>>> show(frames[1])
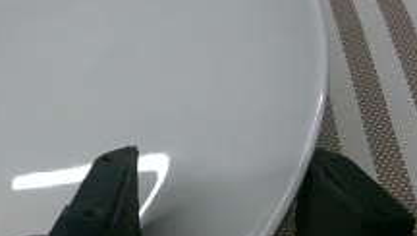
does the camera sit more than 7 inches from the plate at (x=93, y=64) no
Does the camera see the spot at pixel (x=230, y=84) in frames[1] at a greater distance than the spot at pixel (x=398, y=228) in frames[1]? yes
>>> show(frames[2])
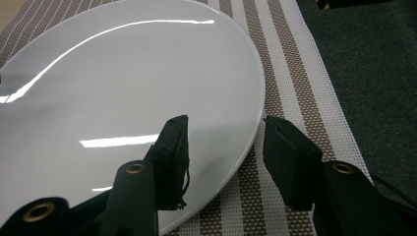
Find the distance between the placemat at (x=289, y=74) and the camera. roughly 6.2 inches
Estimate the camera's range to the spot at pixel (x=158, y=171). roughly 2.8 inches
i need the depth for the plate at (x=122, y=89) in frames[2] roughly 6.6 inches
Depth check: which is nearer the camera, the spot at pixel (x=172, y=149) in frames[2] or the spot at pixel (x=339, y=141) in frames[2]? the spot at pixel (x=172, y=149) in frames[2]
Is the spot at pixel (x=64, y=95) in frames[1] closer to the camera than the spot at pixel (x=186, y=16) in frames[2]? yes
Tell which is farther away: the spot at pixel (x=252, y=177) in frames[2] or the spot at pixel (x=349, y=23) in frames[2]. the spot at pixel (x=349, y=23) in frames[2]
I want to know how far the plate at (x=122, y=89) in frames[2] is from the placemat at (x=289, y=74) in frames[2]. roughly 5.0 inches
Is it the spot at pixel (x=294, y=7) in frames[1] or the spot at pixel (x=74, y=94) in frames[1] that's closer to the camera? the spot at pixel (x=294, y=7) in frames[1]
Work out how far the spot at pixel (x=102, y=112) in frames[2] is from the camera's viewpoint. roughly 6.1 inches
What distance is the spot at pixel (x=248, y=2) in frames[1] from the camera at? roughly 4.5 inches
